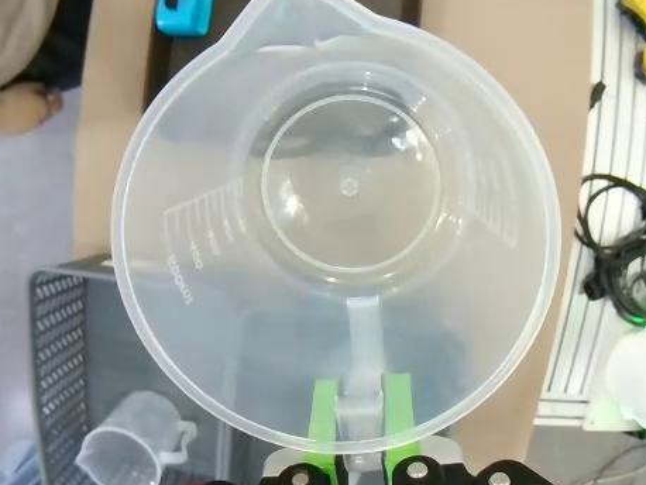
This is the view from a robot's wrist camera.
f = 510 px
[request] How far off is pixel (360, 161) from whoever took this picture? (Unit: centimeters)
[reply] About 17.9 cm
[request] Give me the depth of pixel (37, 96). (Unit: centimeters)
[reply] About 65.6 cm
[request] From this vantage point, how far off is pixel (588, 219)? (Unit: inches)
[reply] About 27.2 in
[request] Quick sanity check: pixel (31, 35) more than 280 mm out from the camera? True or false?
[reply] True
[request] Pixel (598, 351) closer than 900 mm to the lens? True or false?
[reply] True
